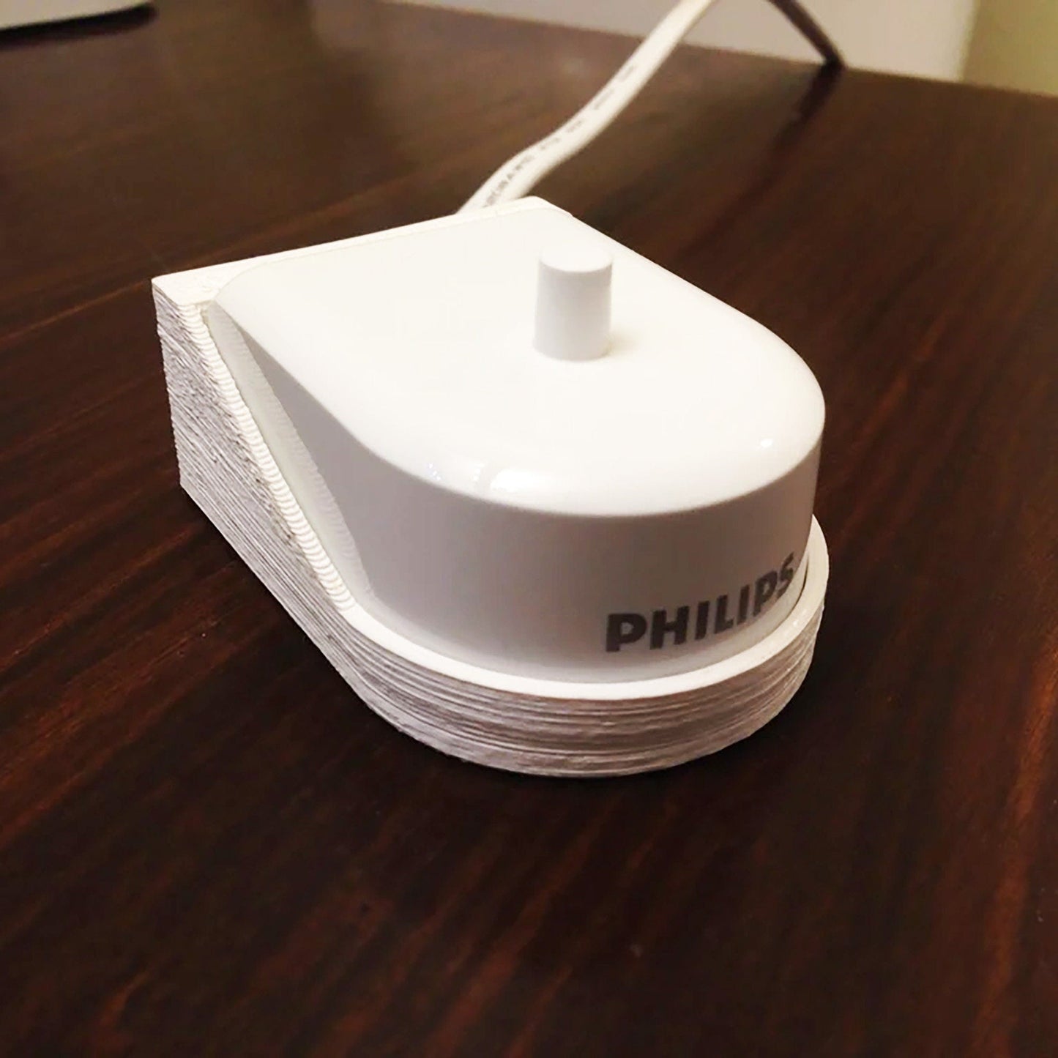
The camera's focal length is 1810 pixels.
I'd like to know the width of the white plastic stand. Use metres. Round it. Around 0.05 m.
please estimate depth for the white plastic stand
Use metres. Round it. Around 0.19 m.
